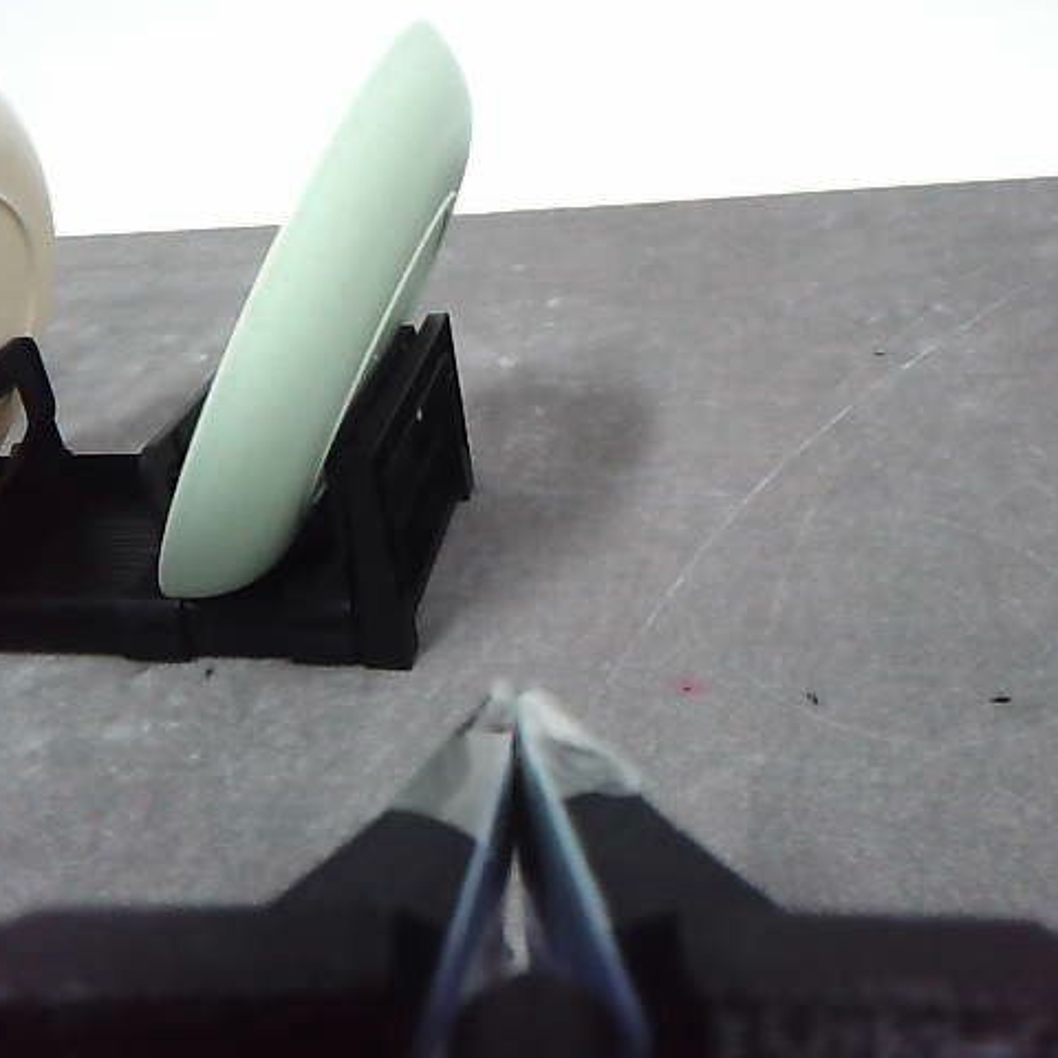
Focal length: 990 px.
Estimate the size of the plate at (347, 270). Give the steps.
True span ≈ 17.4 cm
Opposite edges: (175, 596), (454, 63)
Span in the image = √((454 - 175)² + (596 - 63)²) = 602 px
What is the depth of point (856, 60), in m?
0.67
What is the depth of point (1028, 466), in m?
0.39
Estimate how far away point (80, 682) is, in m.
0.34
